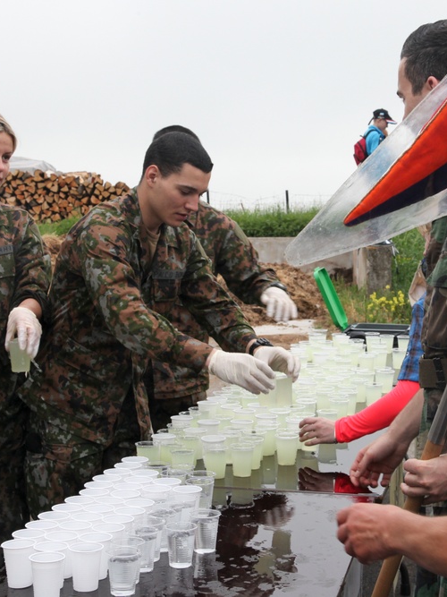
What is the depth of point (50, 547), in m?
2.049
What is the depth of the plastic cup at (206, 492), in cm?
261.3
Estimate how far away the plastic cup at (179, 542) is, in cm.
223.0
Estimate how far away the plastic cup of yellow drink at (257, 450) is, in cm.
325.6
